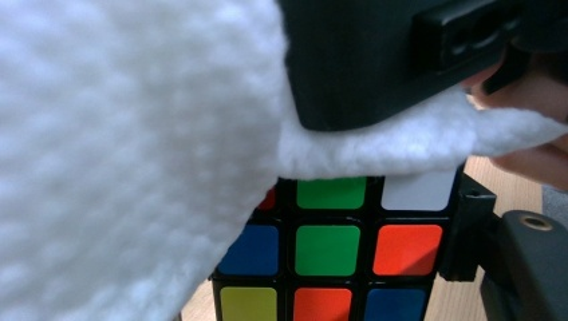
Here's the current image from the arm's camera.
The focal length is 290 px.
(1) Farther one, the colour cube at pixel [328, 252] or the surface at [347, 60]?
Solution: the colour cube at pixel [328, 252]
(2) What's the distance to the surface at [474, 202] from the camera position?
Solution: 8.0 centimetres
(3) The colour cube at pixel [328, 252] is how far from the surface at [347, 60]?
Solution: 6.2 centimetres
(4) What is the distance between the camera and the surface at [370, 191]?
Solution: 7.7 centimetres
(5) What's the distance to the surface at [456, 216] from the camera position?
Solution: 8.1 centimetres
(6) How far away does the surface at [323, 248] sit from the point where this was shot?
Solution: 8.4 centimetres
